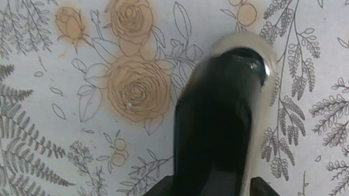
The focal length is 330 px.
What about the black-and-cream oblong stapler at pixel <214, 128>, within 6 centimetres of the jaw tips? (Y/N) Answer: Y
